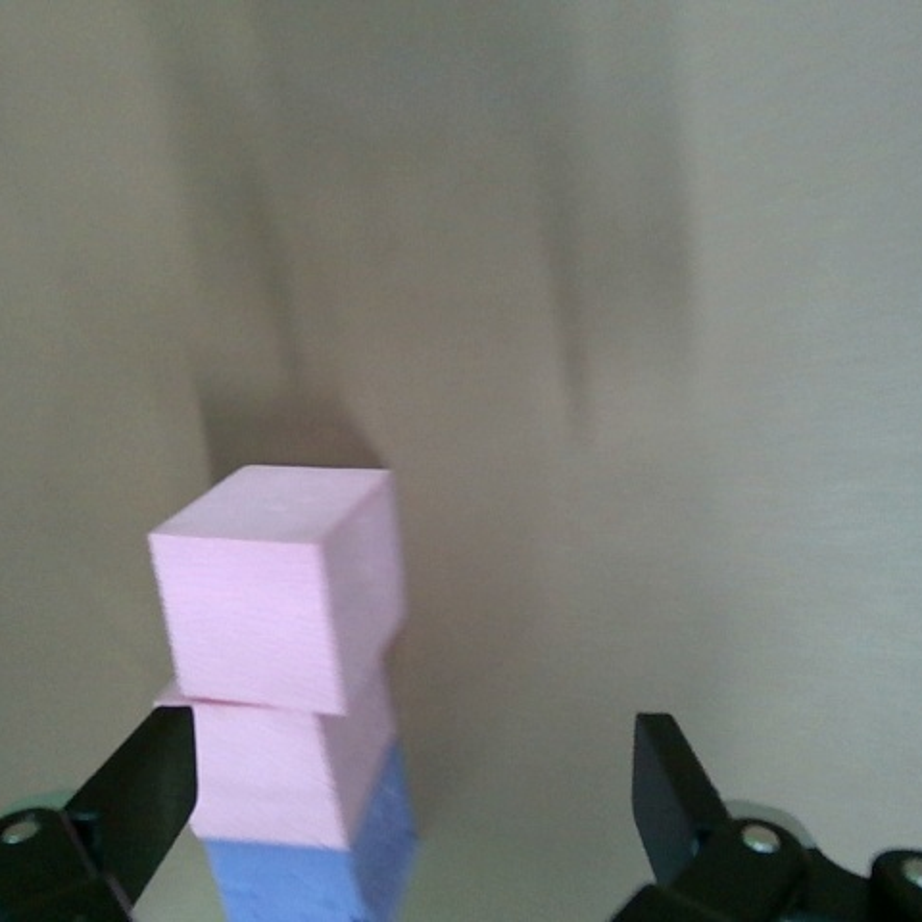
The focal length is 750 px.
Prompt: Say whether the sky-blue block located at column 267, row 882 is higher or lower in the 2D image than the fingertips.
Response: Lower.

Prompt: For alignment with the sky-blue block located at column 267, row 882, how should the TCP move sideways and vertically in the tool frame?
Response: Left by 6.2 cm / down by 10.0 cm.

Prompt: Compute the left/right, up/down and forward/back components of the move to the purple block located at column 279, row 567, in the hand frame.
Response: Left by 4.4 cm / up by 2.9 cm / forward by 5.6 cm.

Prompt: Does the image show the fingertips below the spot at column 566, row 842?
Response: No.

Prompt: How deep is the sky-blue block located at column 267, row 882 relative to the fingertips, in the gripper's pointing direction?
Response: ~10.0 cm.

